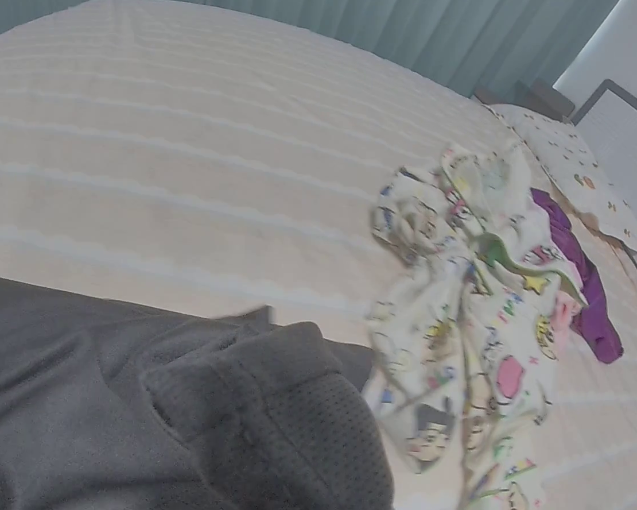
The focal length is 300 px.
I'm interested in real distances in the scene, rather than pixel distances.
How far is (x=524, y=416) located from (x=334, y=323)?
6.23 inches

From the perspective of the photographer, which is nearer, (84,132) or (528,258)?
(528,258)

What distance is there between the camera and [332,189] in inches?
13.26

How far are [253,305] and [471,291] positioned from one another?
0.169 metres

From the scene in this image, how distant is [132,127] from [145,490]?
35.1cm

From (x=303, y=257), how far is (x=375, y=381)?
0.119m

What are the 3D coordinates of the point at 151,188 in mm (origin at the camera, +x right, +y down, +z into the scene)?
(-152, -65, 254)

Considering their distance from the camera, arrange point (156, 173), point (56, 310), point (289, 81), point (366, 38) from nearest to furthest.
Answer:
point (56, 310)
point (156, 173)
point (289, 81)
point (366, 38)

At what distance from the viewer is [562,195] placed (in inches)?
26.20

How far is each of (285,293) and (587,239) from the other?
31.79 inches

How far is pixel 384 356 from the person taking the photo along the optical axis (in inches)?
8.06

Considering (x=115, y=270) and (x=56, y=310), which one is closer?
(x=56, y=310)

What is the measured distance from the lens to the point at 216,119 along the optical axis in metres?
0.357

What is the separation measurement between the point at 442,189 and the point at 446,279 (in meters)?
0.111

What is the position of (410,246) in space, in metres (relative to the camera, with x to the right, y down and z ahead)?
(0.087, -0.009, 0.276)

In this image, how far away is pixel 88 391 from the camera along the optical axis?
4.90 inches

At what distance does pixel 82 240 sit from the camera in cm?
19.8

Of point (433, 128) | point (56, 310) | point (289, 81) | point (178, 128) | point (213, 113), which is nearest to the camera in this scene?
point (56, 310)

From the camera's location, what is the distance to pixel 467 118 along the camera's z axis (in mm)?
816

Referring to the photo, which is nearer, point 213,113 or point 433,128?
point 213,113

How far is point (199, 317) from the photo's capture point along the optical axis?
189 mm

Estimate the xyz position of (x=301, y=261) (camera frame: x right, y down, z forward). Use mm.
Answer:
(-15, 5, 256)

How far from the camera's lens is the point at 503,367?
0.171 meters
